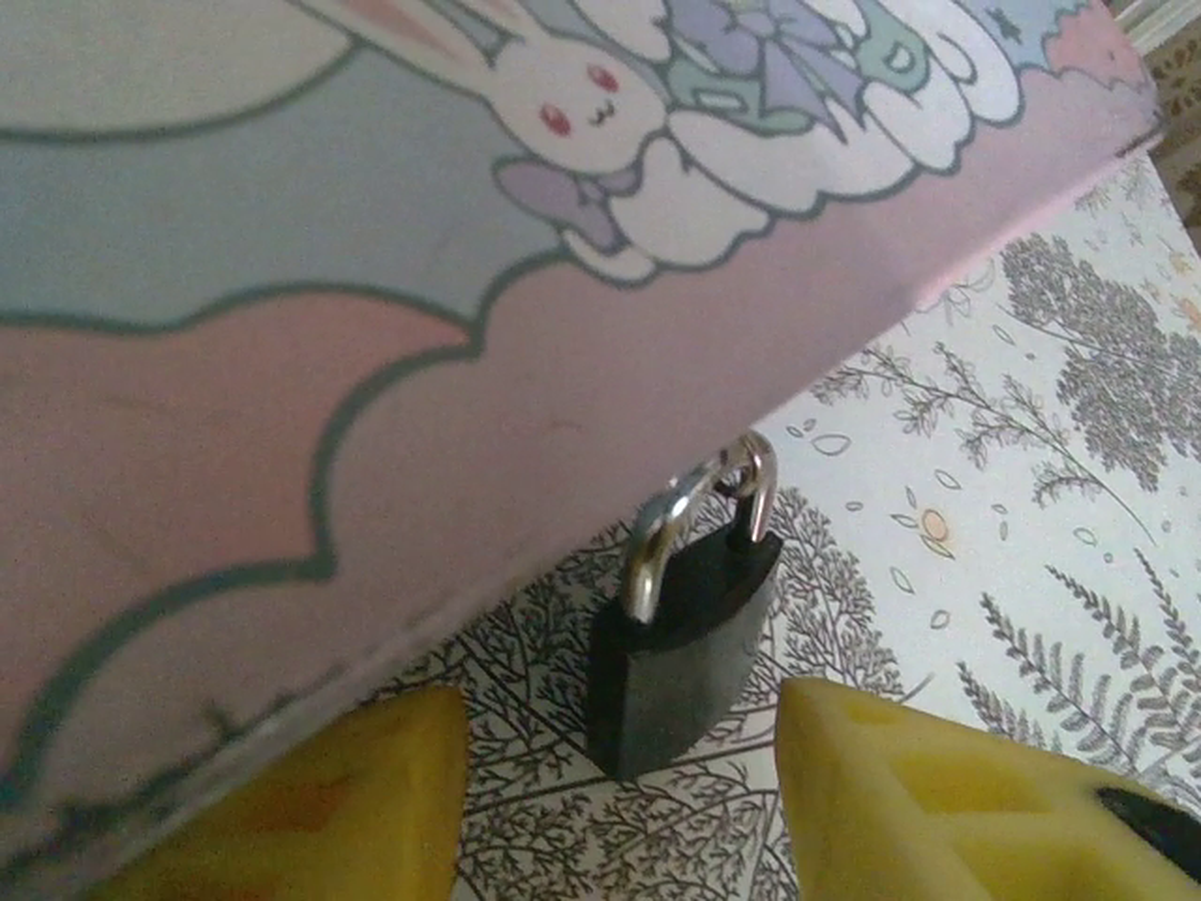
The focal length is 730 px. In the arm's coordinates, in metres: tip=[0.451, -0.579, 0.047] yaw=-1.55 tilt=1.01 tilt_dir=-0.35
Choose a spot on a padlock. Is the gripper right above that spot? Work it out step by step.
Padlock: at (672, 642)
Where the gripper would land: (595, 724)
Offset right in the image ≈ 0.006 m
Offset up in the image ≈ 0.010 m
Image right, in the arm's axes = (cos(yaw), sin(yaw)) = (cos(-1.55), sin(-1.55)) = (0.021, -1.000)
Image up, in the arm's axes = (-sin(yaw), cos(yaw)) = (1.000, 0.021)
Move = offset right × image right + offset up × image up = 0.006 × (0.021, -1.000) + 0.010 × (1.000, 0.021) = (0.010, -0.006) m
Target = tip + move = (0.451, -0.579) + (0.010, -0.006) = (0.461, -0.585) m
Distance to move = √(0.010² + (-0.006)²) = 0.012 m
Lined up (within 0.02 m)? 0.012 < 0.02, so yes
